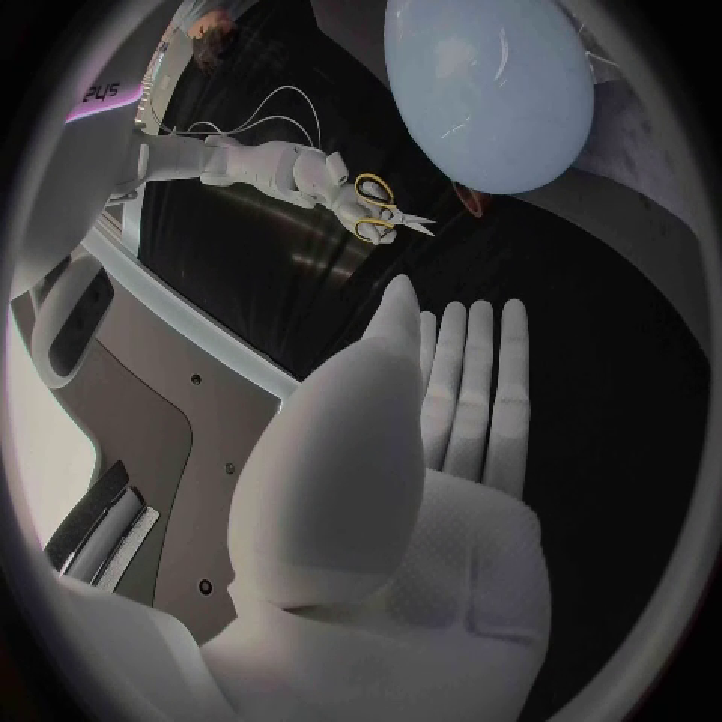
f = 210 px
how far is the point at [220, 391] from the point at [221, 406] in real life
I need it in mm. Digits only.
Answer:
101
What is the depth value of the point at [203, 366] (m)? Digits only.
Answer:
1.303
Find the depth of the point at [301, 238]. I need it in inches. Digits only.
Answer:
46.2
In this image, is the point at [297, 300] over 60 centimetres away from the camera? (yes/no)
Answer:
yes
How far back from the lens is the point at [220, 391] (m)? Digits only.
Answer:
1.316
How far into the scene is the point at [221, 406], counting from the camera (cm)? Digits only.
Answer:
127.9
